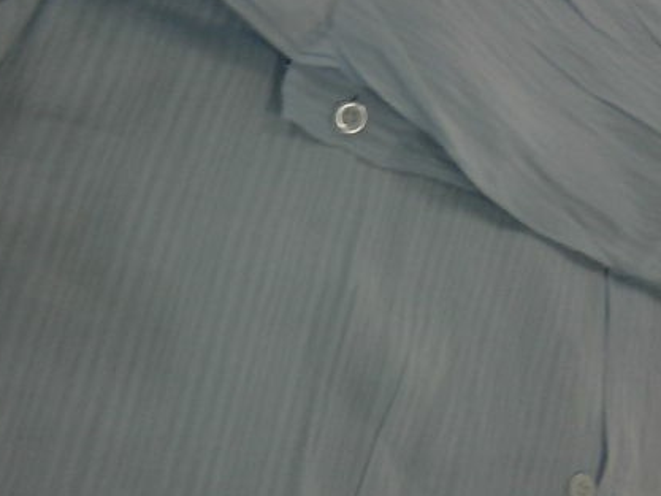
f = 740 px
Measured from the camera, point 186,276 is 0.237 metres away.
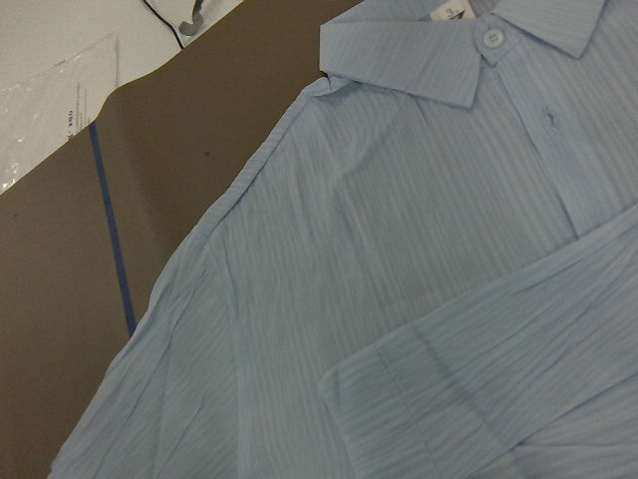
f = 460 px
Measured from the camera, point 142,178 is 0.422 metres away.
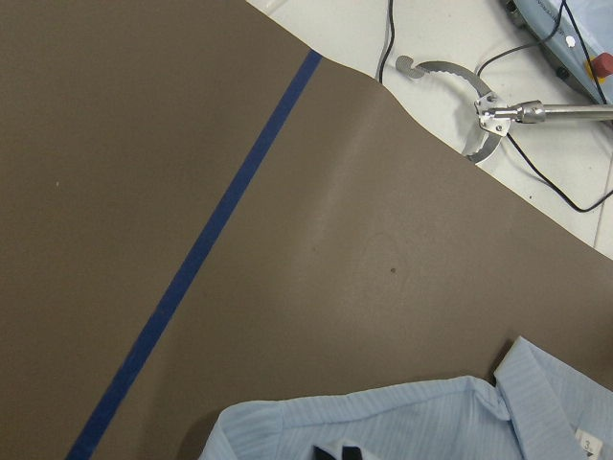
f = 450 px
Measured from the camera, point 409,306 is 0.307 metres away.
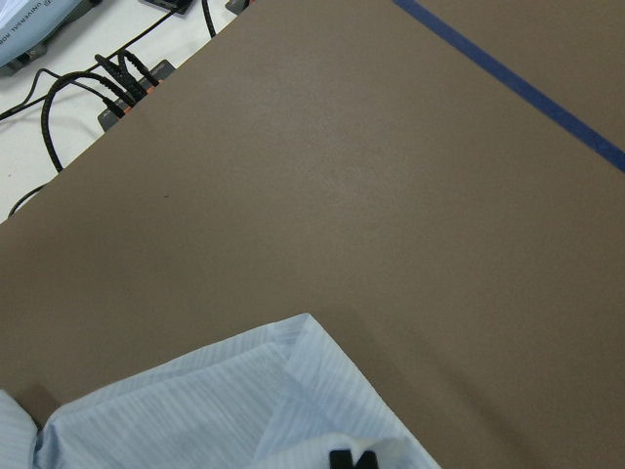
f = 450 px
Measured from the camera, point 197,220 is 0.302 metres away.
